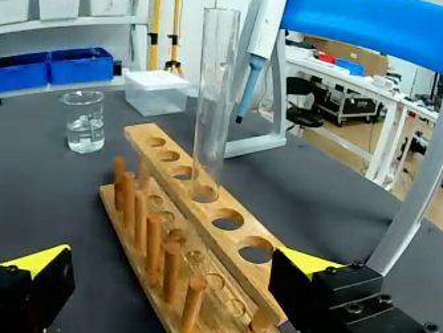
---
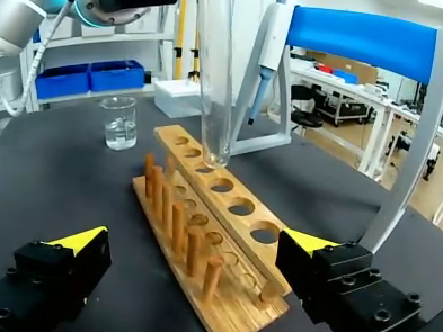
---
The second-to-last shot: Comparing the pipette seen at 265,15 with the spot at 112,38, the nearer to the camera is the pipette seen at 265,15.
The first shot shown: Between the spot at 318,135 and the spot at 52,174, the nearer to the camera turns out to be the spot at 52,174.
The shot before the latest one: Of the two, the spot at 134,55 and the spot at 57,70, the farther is the spot at 134,55.
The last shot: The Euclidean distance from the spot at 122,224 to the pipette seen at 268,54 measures 30 cm.
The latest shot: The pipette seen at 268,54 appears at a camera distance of 31 cm.
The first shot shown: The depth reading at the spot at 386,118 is 157 cm.
